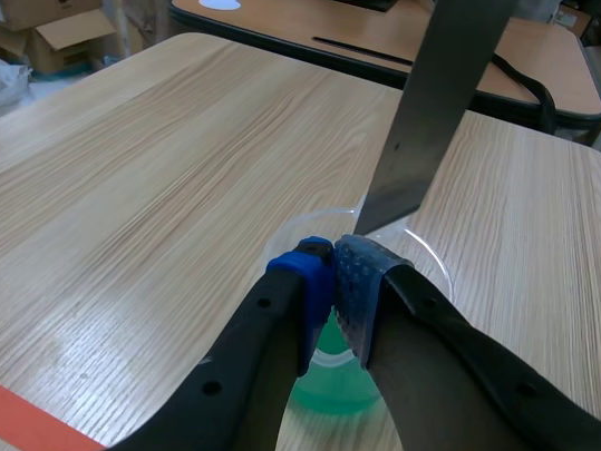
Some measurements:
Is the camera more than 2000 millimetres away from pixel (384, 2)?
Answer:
no
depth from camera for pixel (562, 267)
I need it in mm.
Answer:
362 millimetres
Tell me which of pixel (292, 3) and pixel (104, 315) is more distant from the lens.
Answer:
pixel (292, 3)
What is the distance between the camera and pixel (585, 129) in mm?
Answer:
588 millimetres
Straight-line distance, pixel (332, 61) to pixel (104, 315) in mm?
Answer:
500 millimetres
